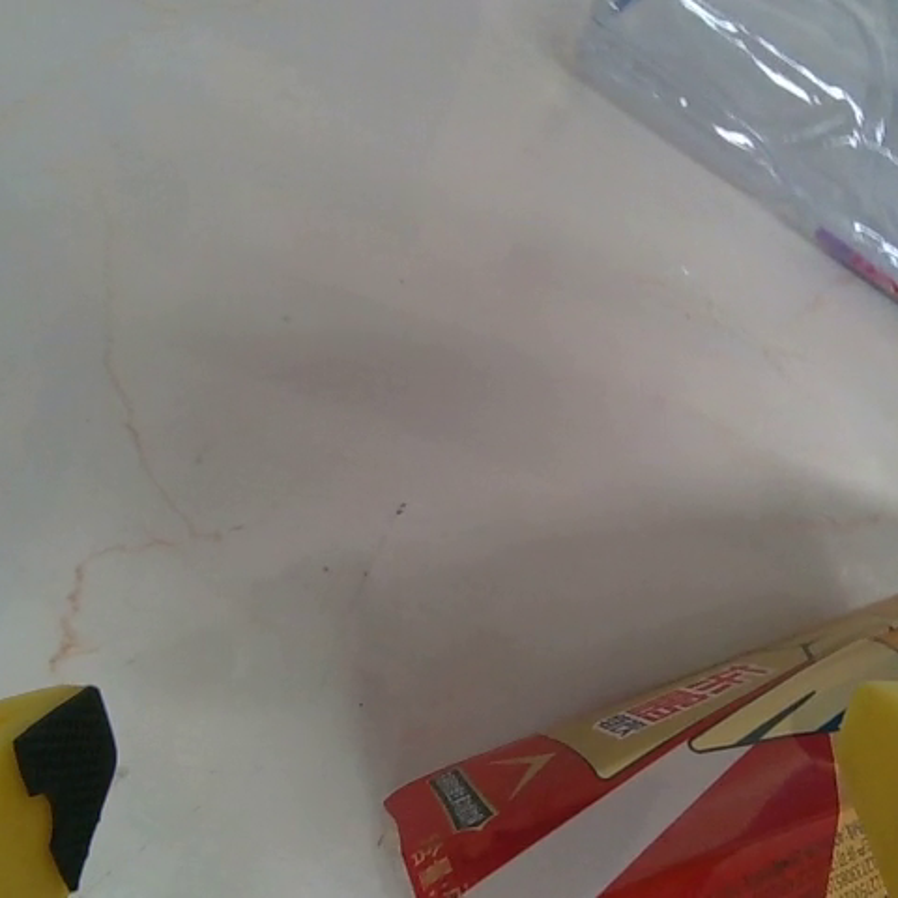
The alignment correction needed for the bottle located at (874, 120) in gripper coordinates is 5.1 inches to the right and 2.6 inches up.
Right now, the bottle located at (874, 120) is 9.3 inches from the gripper tips.
